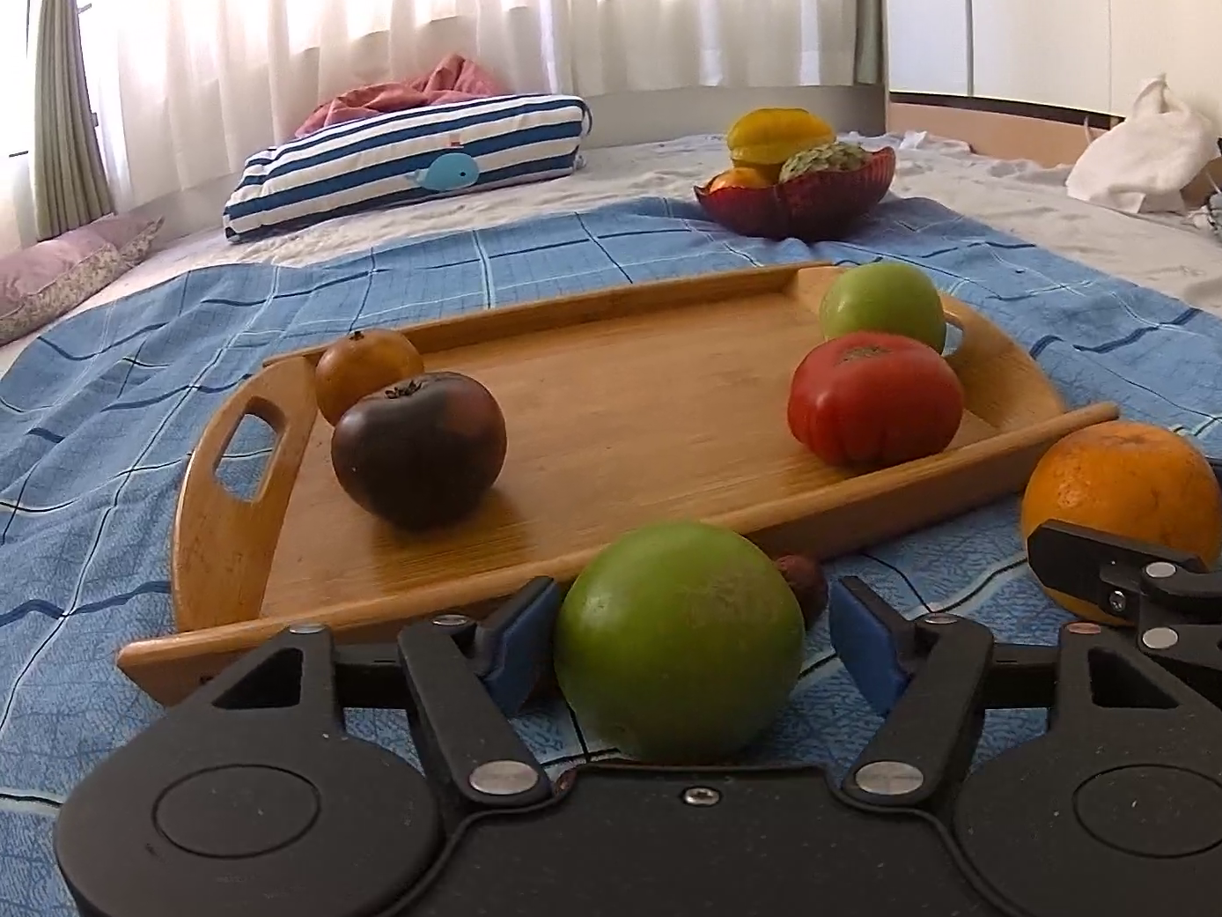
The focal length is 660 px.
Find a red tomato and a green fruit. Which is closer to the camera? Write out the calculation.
Red tomato: pixel (872, 400), depth ≈ 22.2 cm
Green fruit: pixel (681, 630), depth ≈ 12.9 cm
Comparison: 12.9 < 22.2
Answer: green fruit
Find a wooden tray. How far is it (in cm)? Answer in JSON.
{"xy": [642, 403], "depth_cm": 29.5}
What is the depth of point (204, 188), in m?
1.244
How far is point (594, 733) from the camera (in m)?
0.134
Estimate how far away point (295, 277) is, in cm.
53.6
